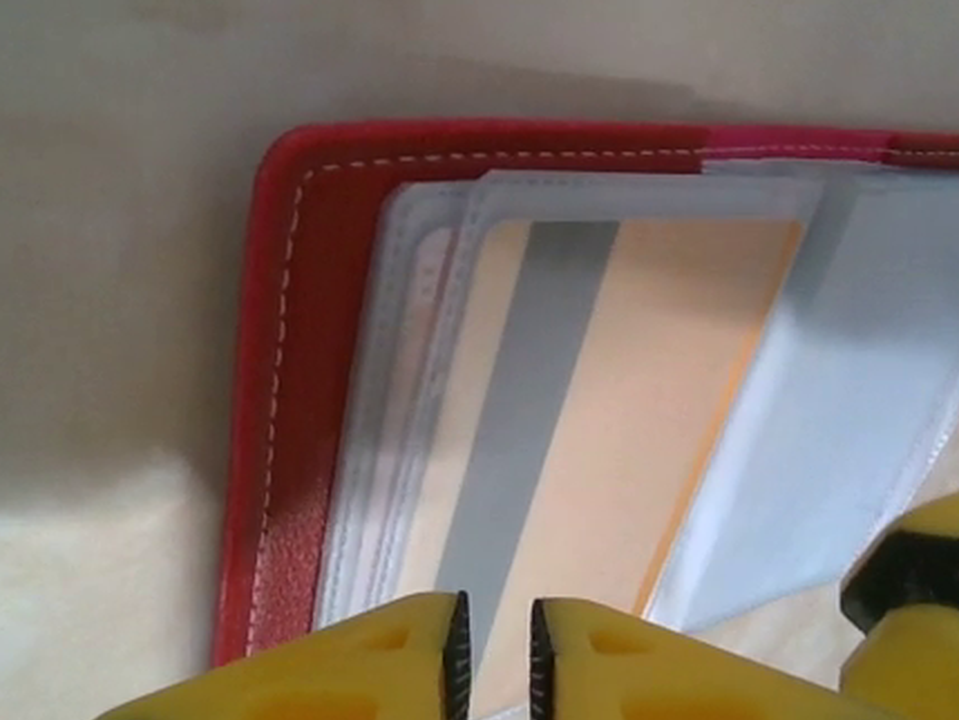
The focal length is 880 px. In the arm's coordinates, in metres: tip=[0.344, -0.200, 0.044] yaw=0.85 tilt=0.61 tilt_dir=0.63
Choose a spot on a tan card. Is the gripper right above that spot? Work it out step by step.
Tan card: at (667, 421)
Where the gripper would land: (410, 521)
Error right in the picture ≈ 0.042 m
Error up in the picture ≈ -0.003 m
Picture right, in the arm's axes = (cos(yaw), sin(yaw)) = (cos(0.85), sin(0.85)) = (0.660, 0.751)
Picture up, in the arm's axes = (-sin(yaw), cos(yaw)) = (-0.751, 0.660)
Move = error right × picture right + error up × picture up = 0.042 × (0.660, 0.751) + (-0.003) × (-0.751, 0.660) = (0.030, 0.030) m
Target = tip + move = (0.344, -0.200) + (0.030, 0.030) = (0.374, -0.170) m
Distance to move = √(0.030² + 0.030²) = 0.042 m
Lined up (within 0.02 m)? 0.042 ≥ 0.02, so no
